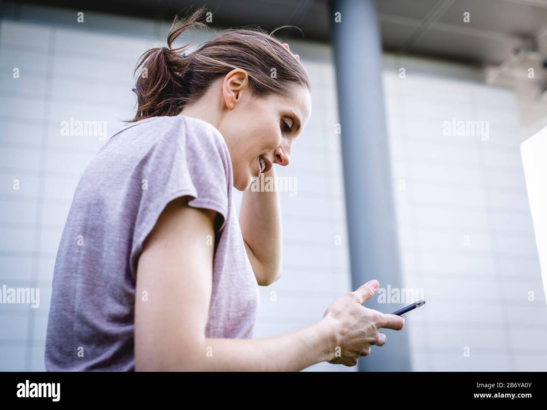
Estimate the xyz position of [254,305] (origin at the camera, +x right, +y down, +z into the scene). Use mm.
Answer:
(-24, 128, 649)

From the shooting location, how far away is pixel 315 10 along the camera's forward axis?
335 cm

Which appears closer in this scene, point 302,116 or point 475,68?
point 302,116

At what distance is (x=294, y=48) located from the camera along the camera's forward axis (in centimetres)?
370

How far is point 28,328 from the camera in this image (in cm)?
280

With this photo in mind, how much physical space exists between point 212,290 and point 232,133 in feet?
0.90

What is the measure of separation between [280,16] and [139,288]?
3.15 metres

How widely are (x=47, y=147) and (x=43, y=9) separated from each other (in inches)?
37.9

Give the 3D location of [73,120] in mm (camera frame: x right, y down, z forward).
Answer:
(-1247, -527, 3169)

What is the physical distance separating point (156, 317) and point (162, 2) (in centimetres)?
317

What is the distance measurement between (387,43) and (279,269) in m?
3.13

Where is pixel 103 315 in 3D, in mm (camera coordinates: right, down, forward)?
(-189, 124, 568)

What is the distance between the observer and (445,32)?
3.69 m

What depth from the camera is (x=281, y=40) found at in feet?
11.8

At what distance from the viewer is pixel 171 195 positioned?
1.74 ft

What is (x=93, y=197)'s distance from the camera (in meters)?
0.60

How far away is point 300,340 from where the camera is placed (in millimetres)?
602

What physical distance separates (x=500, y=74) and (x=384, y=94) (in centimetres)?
176

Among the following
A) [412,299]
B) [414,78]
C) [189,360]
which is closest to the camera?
[189,360]

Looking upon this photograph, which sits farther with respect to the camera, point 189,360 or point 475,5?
point 475,5

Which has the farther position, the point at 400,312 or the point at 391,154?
the point at 391,154

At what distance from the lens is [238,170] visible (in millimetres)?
815

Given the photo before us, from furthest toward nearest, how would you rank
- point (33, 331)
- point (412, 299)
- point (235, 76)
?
point (412, 299) > point (33, 331) > point (235, 76)
